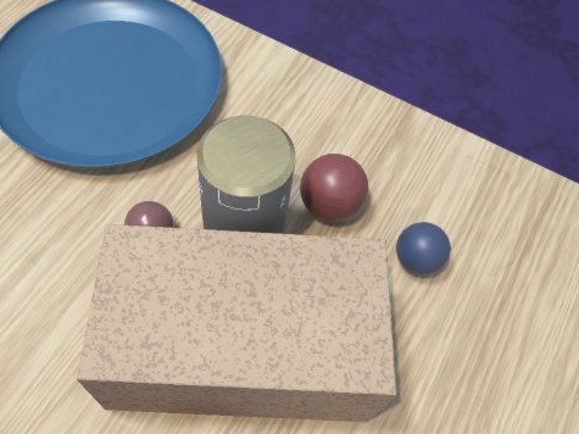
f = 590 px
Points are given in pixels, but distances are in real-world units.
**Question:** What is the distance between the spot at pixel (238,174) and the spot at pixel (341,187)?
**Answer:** Approximately 0.113 m

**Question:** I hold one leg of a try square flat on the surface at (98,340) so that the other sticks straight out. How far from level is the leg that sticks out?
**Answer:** Approximately 90°

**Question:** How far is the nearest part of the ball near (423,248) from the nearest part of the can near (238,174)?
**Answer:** Approximately 0.091 m

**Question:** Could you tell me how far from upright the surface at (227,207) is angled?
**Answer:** Approximately 0°

